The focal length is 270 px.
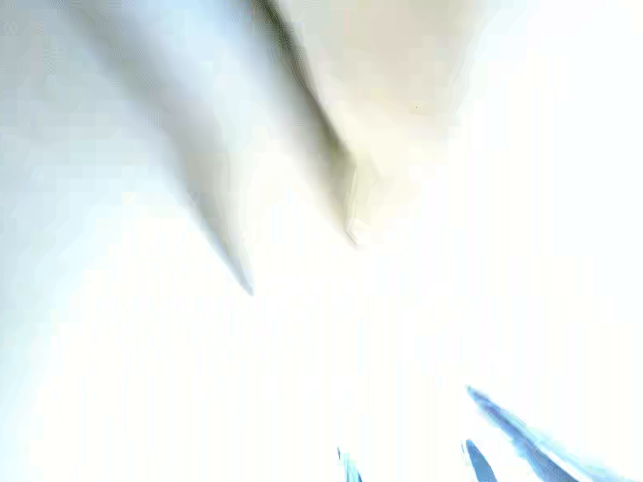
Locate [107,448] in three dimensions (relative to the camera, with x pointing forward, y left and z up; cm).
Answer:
(6.4, 5.1, -4.6)

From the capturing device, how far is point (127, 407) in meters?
0.160

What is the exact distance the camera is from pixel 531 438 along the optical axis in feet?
0.271

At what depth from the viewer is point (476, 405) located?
81 mm

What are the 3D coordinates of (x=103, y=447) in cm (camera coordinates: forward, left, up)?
(6.4, 5.2, -4.6)

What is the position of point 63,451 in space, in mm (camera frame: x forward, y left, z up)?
(154, 149, -113)

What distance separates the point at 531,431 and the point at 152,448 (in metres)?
0.113

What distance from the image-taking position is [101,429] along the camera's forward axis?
16.3 cm

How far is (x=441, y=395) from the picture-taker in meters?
0.111

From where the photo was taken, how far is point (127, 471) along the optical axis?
0.079m

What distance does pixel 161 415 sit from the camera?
86 mm

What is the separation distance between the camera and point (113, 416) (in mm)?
160

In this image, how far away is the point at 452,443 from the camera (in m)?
0.120
